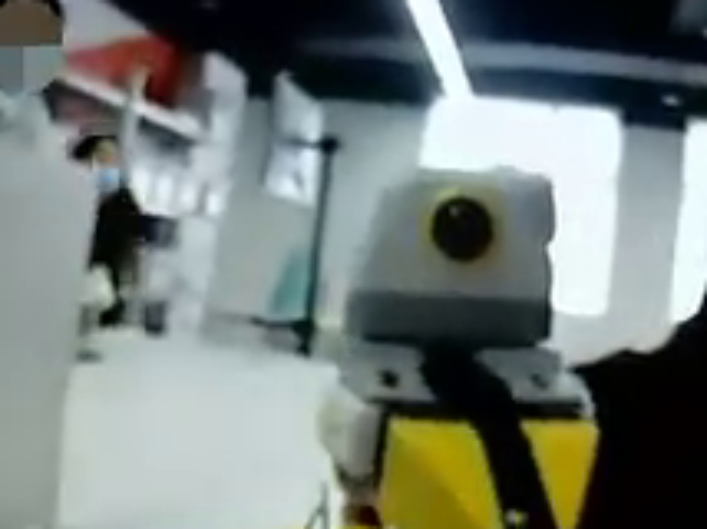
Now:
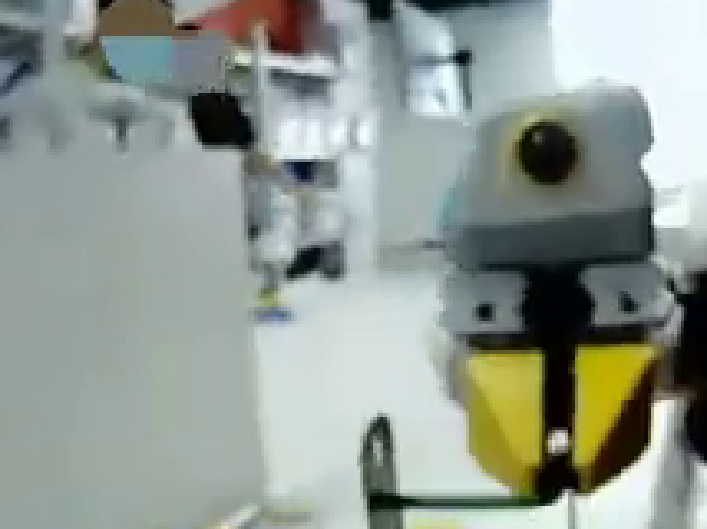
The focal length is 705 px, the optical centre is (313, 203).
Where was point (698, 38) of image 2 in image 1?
[566, 175]
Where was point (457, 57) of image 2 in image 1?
[324, 145]
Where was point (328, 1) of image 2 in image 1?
[212, 65]
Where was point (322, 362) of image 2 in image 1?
[131, 409]
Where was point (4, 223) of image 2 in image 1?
out of view
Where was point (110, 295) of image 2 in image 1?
out of view
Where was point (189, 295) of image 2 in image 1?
[20, 301]
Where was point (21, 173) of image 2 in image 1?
out of view
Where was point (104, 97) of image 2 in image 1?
out of view
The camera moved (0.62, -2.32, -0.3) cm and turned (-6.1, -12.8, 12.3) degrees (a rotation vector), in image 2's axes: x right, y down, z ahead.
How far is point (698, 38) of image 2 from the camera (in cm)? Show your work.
In image 1: (566, 175)
Lens distortion: too large to triangulate
Estimated depth ≈ 469.0 cm
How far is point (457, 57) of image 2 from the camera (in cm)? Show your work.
In image 1: (324, 145)
Lens distortion: small
Corrected for the turn = (324, 145) rotated by (6.1, 12.8, -12.3) degrees = (463, 48)
Disparity in y = 48 - 57 = -9 px, too small to triangulate
Estimated depth ≈ 244.3 cm
